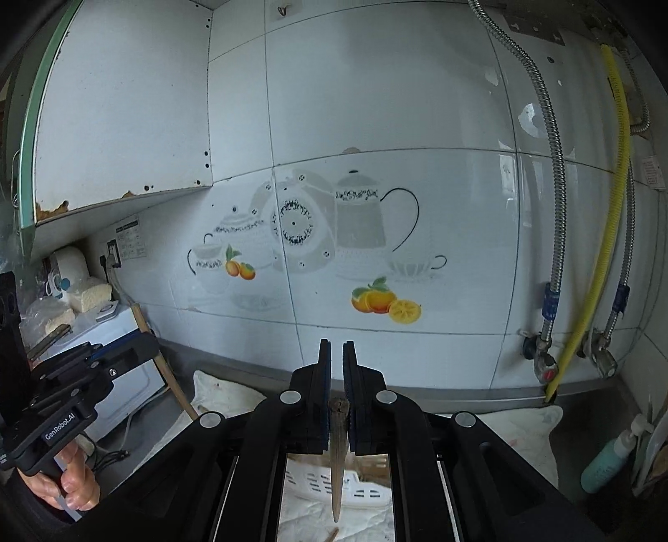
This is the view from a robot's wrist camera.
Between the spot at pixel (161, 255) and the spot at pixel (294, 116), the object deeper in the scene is the spot at pixel (161, 255).
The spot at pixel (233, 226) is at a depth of 0.393m.
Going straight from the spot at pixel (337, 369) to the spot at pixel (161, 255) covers 0.452m.
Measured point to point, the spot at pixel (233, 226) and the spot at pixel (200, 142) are 0.159m apart.
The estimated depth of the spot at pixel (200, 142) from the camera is 0.333m.
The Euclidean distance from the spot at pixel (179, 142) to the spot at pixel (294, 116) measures 0.180m.
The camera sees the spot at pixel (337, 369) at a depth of 0.393m.
